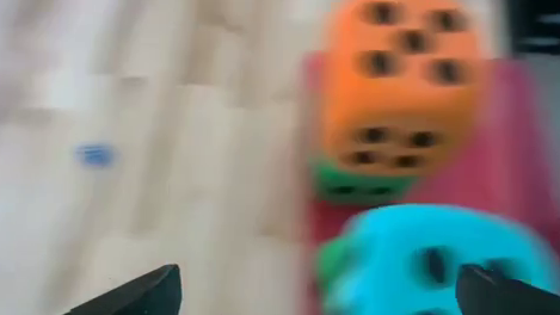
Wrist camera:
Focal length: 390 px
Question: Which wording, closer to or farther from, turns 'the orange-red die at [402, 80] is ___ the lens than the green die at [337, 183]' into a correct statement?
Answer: closer to

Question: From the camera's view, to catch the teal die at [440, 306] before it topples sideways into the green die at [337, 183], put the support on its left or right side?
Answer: left

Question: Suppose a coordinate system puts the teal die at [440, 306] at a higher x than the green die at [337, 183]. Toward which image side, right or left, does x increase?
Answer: right

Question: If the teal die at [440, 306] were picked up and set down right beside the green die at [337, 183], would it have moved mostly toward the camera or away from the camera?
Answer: away from the camera

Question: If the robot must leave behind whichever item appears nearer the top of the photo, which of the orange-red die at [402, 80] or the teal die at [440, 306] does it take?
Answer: the teal die

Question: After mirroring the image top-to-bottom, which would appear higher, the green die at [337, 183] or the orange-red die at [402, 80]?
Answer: the green die

